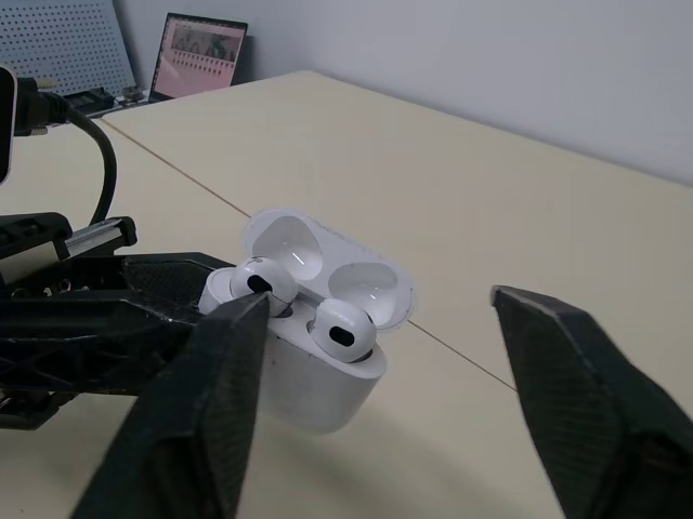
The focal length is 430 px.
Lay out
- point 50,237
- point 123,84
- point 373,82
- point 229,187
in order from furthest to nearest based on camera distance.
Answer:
point 123,84
point 373,82
point 229,187
point 50,237

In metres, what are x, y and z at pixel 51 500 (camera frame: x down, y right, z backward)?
(0.112, -0.139, -0.196)

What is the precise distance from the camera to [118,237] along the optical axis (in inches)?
6.77

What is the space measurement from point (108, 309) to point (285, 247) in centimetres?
4.5

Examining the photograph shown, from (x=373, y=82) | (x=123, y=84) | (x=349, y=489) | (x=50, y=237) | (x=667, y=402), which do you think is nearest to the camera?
(x=667, y=402)

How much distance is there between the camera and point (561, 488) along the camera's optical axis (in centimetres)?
7.3

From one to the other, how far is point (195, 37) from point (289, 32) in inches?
11.21

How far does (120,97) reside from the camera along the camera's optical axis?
1130mm

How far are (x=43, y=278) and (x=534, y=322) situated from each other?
0.468 feet

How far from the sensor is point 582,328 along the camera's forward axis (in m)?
0.072

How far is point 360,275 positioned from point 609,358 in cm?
6.2

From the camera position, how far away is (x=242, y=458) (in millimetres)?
75

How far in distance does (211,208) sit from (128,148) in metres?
0.203

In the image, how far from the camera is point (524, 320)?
8.6 centimetres

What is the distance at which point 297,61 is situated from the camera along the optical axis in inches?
33.92

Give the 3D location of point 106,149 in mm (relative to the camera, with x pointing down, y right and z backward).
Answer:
(-55, -120, -208)

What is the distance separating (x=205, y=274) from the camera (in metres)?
0.125

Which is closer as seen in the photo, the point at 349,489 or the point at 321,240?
the point at 321,240

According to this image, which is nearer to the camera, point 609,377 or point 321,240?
point 609,377

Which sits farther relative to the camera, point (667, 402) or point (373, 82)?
point (373, 82)

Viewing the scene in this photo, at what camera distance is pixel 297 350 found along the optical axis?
0.310 feet

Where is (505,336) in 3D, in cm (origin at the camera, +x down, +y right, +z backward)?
(1.7, 3.6, -9.7)
